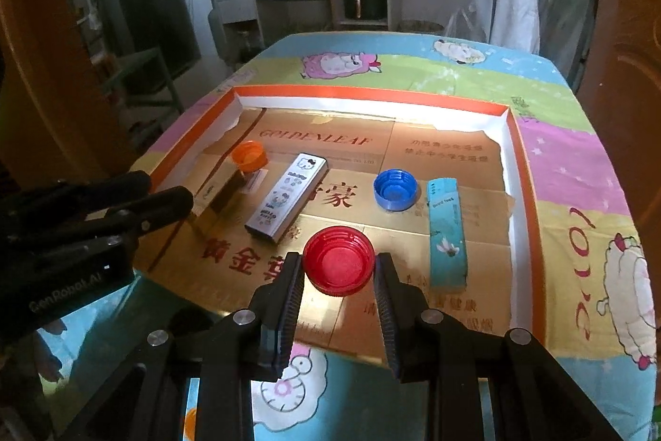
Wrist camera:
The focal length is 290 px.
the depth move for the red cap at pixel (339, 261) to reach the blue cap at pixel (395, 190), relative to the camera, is farther
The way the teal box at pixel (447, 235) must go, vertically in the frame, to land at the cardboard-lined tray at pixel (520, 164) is up.
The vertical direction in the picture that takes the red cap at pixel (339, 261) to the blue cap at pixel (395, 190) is up.
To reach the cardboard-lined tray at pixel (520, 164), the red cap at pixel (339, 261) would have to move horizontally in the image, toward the right.
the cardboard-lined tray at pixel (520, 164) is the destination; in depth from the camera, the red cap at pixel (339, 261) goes farther
